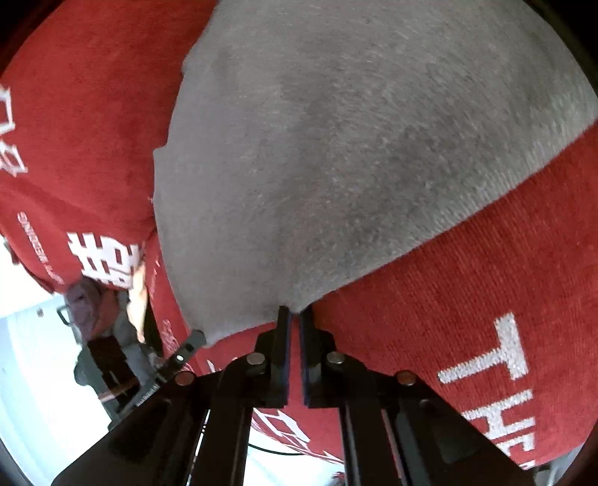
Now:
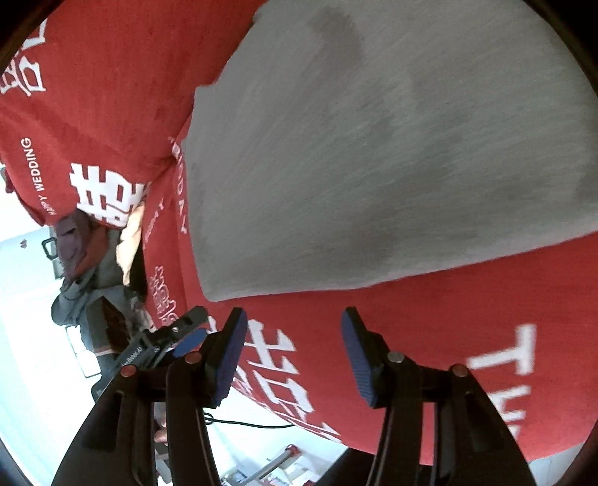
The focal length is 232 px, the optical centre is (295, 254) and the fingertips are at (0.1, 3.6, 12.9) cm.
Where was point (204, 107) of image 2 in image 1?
[162, 165]
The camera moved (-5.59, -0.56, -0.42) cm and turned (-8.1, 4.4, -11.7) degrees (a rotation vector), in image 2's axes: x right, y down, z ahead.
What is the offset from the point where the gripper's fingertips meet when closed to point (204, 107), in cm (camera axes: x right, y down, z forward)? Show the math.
Same point in image 1: (162, 165)
Lens distortion: too large to triangulate
Estimated depth ~ 22.1 cm
Right of the camera ~ -11.0 cm
Down from the camera ~ -17.8 cm
Offset = (right, down, depth) - fingertips = (-11.0, -17.8, 22.1) - (0.1, 3.6, 12.9) = (-11.1, -21.4, 9.2) cm
Between the fingers? no
